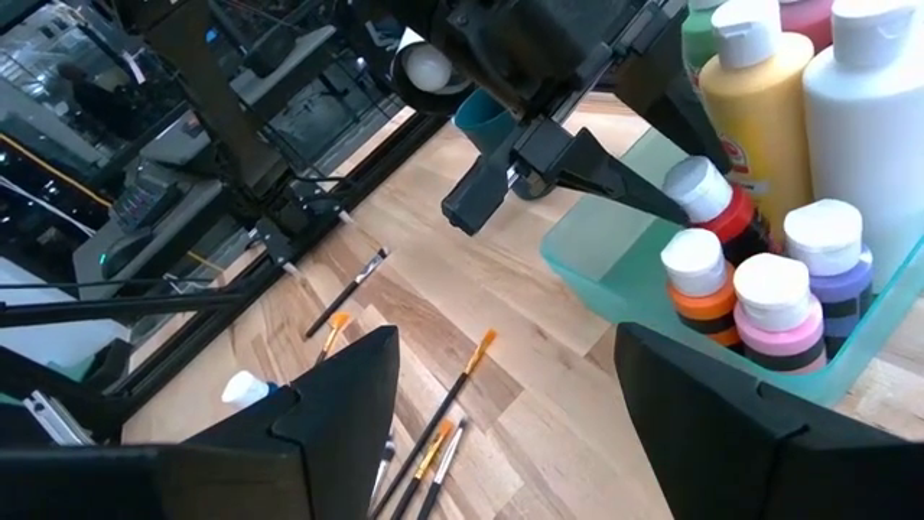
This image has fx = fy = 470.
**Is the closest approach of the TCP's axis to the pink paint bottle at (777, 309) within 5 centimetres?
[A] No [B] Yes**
A

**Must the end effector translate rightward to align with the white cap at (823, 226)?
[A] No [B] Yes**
B

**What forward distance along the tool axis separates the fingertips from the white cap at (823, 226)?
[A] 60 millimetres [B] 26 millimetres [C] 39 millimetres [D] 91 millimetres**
D

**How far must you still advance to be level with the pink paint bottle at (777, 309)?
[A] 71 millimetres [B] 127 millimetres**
A

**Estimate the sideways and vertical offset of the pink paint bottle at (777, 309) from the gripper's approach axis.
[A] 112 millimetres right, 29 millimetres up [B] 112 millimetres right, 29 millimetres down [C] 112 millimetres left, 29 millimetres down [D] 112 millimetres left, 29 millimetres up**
B

